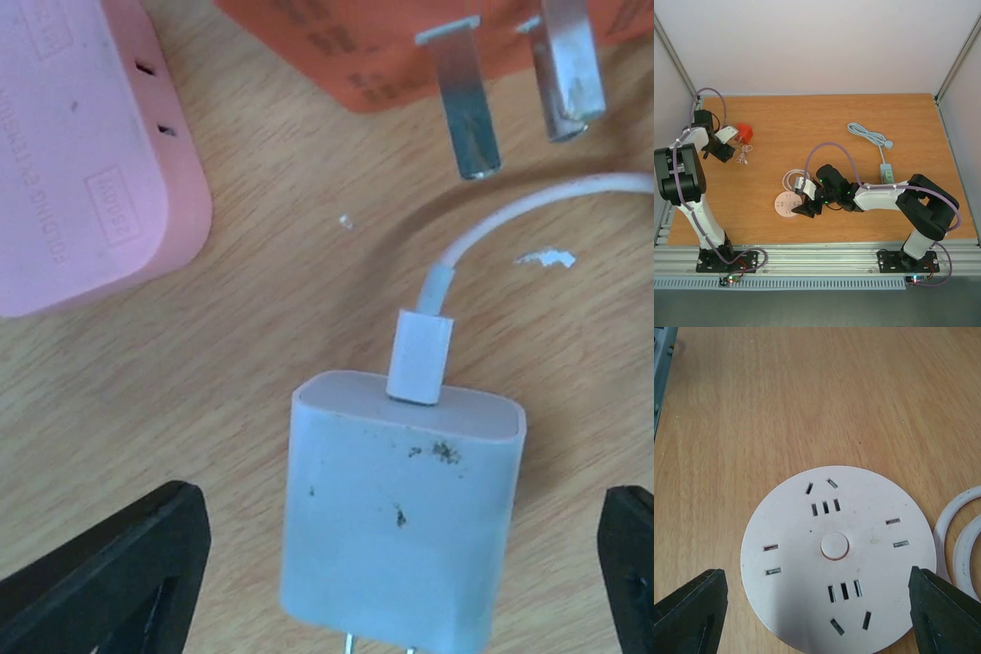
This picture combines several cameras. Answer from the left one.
[request] Looking at this frame, how far are the fingertips from the unplugged charger plug near 402,505 (centimetres)?
[reply] 0.7 cm
